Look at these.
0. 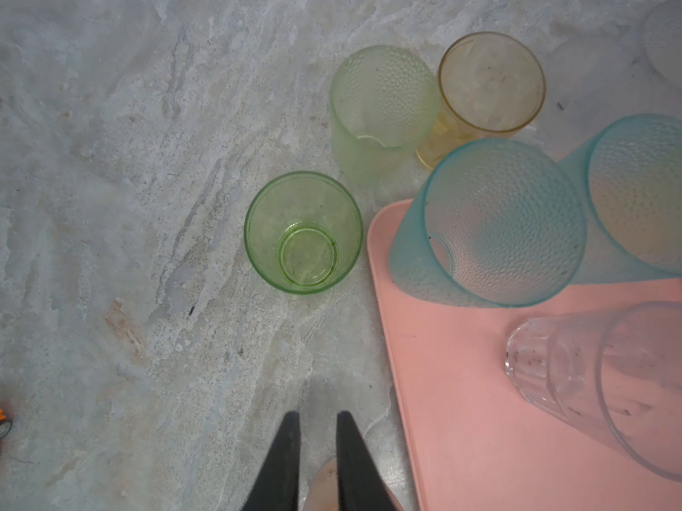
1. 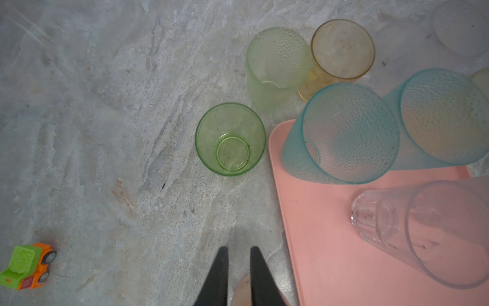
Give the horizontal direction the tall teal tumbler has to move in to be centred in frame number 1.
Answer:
Left
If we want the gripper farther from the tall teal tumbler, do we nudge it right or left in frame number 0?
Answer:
Left
